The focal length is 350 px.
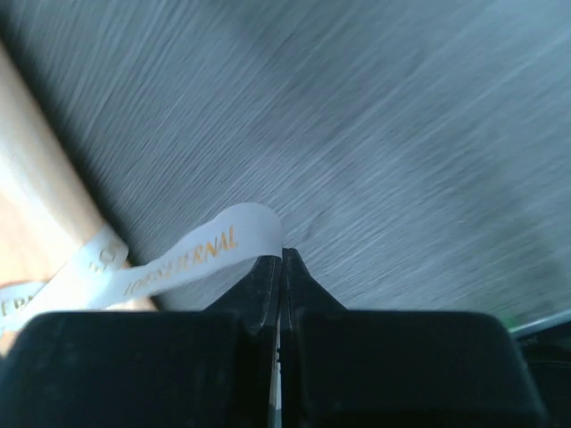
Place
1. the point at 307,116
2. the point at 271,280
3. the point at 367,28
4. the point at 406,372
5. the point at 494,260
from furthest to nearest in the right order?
1. the point at 494,260
2. the point at 307,116
3. the point at 367,28
4. the point at 271,280
5. the point at 406,372

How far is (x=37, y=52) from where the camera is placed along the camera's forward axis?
185 mm

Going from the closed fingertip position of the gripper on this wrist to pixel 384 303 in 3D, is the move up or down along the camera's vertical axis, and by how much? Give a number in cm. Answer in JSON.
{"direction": "down", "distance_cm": 4.5}

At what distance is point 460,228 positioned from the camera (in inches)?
7.80

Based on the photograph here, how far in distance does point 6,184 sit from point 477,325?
23.3cm

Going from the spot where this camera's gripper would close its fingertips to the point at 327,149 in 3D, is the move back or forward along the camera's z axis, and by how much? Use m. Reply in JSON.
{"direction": "forward", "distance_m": 0.036}

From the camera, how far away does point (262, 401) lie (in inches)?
2.69

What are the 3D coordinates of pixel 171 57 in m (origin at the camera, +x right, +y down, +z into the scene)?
(-0.057, -0.078, 0.173)

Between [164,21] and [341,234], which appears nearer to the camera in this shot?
[164,21]

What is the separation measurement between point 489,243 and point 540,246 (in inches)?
1.05

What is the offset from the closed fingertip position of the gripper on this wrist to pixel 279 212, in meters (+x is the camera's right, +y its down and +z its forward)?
(-0.002, -0.019, 0.066)

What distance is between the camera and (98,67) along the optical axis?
0.183 meters

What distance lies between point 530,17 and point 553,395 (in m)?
0.215

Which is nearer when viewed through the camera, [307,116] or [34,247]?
[307,116]

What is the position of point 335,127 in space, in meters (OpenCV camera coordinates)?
(0.025, -0.044, 0.179)

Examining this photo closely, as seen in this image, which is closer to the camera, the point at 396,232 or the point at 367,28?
the point at 367,28

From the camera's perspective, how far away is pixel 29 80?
0.196 m

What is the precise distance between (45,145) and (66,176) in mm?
21

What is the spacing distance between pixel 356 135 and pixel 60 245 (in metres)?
0.193

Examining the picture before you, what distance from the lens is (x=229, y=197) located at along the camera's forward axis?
21.6cm

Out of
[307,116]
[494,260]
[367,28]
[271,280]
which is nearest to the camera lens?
[271,280]

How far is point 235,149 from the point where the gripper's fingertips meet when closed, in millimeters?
76

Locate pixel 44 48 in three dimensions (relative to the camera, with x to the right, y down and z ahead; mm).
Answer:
(-128, -87, 183)

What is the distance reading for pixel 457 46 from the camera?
0.485 feet

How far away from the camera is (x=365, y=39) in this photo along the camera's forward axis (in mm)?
153

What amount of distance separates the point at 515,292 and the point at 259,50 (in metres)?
0.208

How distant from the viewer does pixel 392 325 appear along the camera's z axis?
34 millimetres
